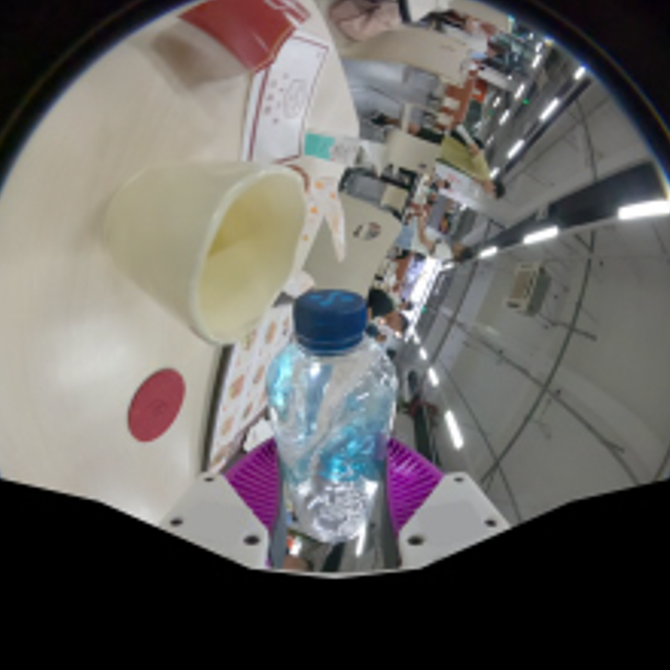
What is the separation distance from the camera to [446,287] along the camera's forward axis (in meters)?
7.107

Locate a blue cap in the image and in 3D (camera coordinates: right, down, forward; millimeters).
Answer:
(330, 315), at (-1, -6, 84)

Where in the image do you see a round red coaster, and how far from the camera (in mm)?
(162,403), 232 mm

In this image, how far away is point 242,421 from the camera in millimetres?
492

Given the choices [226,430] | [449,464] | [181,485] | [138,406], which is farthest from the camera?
[449,464]

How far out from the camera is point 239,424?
48.0 cm

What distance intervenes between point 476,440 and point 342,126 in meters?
4.892

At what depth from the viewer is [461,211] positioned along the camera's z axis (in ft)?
20.323

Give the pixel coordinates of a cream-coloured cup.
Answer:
(214, 248)

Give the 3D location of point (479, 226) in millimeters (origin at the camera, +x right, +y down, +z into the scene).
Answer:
(3923, -2947, 6017)

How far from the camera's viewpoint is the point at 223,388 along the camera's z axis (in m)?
0.350

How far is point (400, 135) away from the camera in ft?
5.172

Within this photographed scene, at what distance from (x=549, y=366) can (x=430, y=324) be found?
4599 mm

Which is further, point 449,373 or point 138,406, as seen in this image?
point 449,373

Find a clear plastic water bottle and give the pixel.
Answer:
(327, 418)

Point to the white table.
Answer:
(71, 303)

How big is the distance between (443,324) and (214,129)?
7.813m

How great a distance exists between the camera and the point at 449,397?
555.6cm

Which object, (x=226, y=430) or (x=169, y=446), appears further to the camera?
(x=226, y=430)

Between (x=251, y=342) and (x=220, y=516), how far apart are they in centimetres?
34.4

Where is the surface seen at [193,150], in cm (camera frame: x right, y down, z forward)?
(-10.1, -13.2, 13.3)

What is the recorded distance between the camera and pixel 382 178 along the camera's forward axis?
95.98 inches
